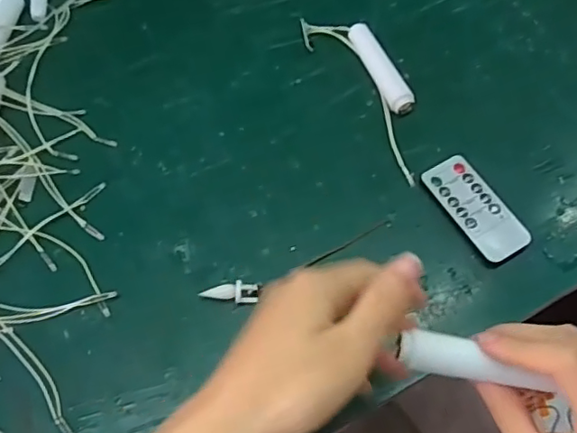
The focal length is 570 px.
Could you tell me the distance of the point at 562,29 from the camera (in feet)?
1.652

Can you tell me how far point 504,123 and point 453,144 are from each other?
0.155ft

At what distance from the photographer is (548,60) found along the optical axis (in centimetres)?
48.1

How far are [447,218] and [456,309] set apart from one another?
0.068 meters

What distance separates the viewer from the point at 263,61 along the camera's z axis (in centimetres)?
48.4

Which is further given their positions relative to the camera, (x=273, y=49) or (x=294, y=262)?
(x=273, y=49)

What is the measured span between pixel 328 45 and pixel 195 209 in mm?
188

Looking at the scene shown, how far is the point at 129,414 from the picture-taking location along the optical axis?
352 mm

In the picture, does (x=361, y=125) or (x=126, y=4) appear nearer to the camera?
(x=361, y=125)

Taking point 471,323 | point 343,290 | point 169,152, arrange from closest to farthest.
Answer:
point 343,290 < point 471,323 < point 169,152

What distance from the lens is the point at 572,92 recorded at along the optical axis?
470 mm

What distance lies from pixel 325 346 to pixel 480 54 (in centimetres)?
34.3

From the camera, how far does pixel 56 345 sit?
0.369m

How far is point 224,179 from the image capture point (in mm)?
429

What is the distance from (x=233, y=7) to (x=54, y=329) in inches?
12.44

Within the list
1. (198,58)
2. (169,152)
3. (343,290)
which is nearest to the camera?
(343,290)

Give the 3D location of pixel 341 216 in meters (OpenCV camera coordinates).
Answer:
(0.039, 0.000, 0.417)

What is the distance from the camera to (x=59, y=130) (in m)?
0.445

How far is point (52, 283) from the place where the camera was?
39.0 centimetres

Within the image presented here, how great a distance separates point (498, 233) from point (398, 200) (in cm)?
7.4

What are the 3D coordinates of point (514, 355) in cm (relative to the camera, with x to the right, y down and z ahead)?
(10.4, 6.4, 26.1)

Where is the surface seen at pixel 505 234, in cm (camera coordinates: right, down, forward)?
(15.3, 1.3, 40.2)
